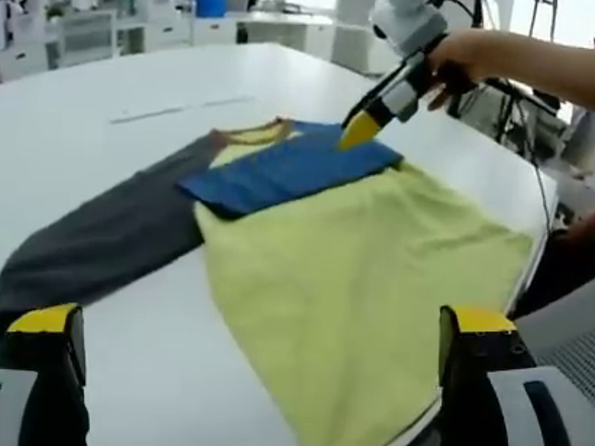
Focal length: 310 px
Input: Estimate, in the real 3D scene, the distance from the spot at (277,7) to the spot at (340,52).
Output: 123 centimetres
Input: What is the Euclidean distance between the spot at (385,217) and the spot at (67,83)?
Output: 83 centimetres
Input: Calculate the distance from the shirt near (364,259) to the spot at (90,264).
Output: 25 centimetres
